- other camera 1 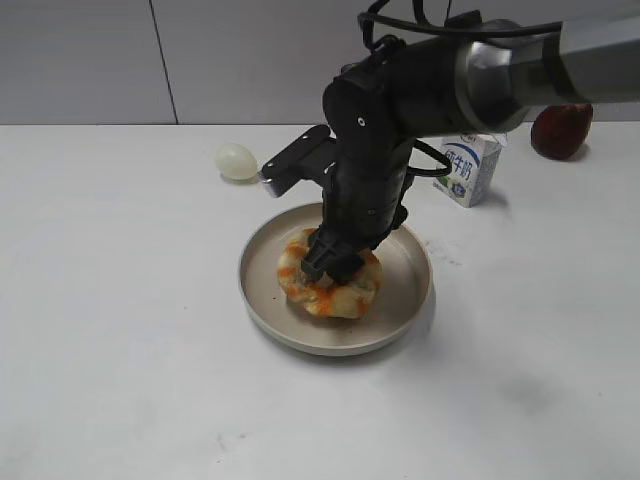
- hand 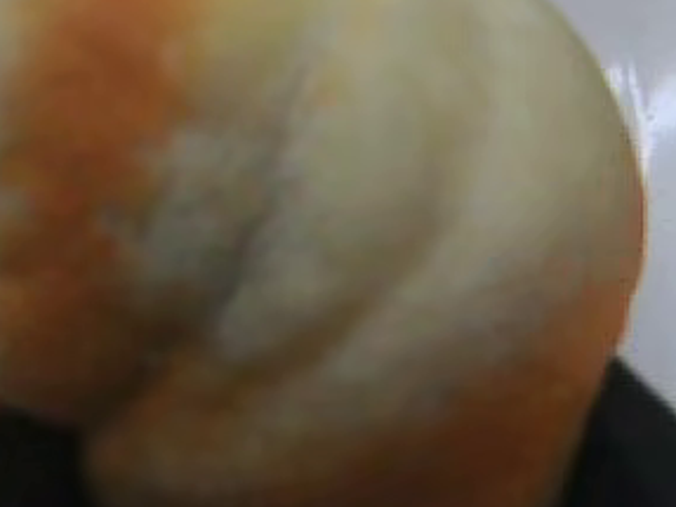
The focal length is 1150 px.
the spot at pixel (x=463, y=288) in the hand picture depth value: 8.9 centimeters
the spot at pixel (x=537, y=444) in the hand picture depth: 9.9 centimeters
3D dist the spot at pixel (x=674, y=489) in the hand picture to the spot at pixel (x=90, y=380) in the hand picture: 4.5 centimeters
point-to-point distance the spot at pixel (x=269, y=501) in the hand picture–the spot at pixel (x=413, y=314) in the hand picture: 1.9 centimeters
